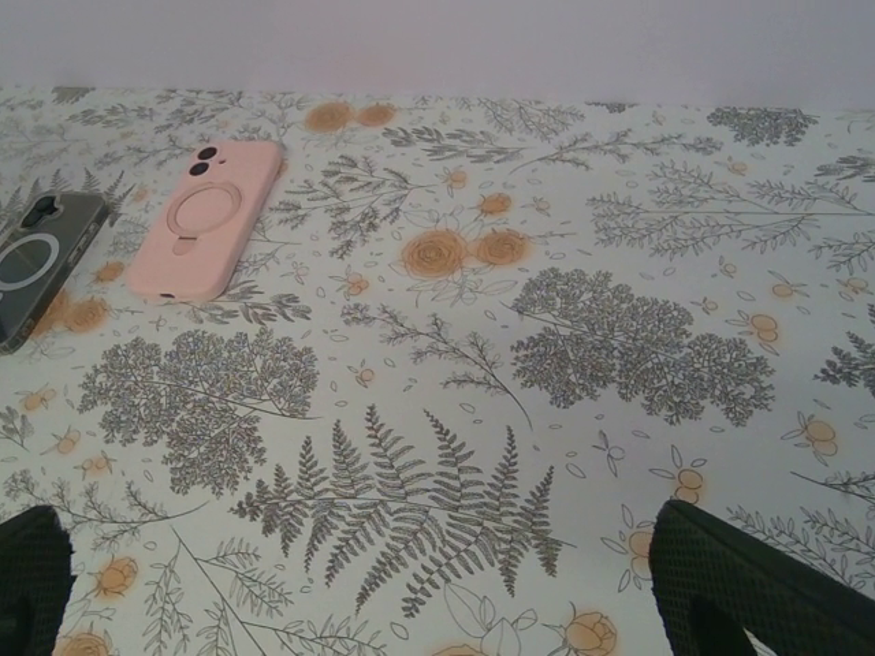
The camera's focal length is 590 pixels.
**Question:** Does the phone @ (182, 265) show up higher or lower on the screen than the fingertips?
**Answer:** higher

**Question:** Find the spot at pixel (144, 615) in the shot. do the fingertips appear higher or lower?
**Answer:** higher

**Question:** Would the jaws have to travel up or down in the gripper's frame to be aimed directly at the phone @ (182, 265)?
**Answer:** down

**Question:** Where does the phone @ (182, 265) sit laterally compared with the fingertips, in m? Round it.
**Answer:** 0.12 m left

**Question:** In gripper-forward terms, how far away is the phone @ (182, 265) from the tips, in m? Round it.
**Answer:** about 0.30 m

